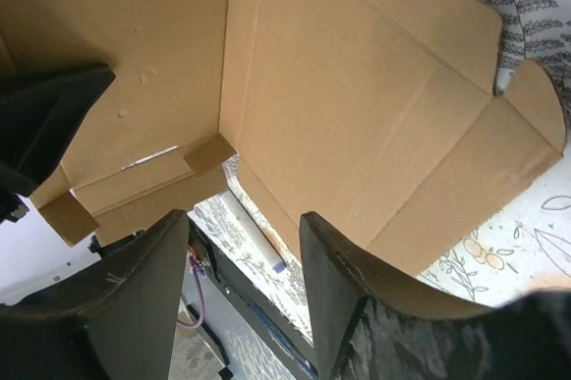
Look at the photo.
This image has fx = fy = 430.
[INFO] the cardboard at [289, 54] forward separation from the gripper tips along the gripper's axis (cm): 12.0
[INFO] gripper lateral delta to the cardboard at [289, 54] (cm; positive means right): +2.5
